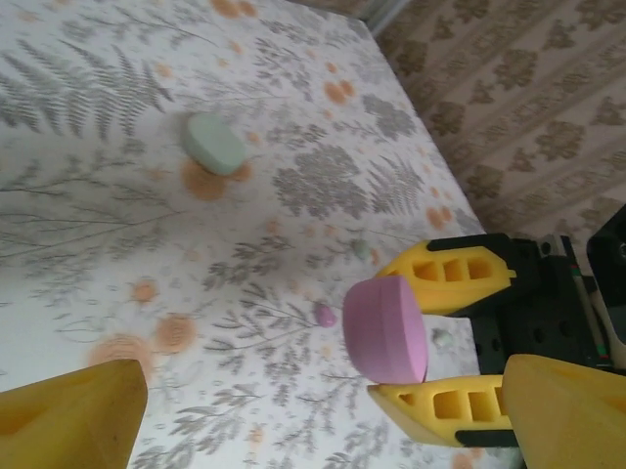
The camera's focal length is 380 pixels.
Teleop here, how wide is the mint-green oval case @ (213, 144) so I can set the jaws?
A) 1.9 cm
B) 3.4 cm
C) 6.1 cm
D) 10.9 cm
C)
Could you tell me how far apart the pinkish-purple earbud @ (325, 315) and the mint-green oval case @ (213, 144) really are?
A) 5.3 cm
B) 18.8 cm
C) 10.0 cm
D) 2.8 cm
B)
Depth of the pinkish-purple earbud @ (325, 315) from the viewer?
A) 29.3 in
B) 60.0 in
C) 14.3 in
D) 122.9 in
C)
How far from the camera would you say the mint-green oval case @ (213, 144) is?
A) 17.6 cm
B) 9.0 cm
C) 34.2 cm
C)
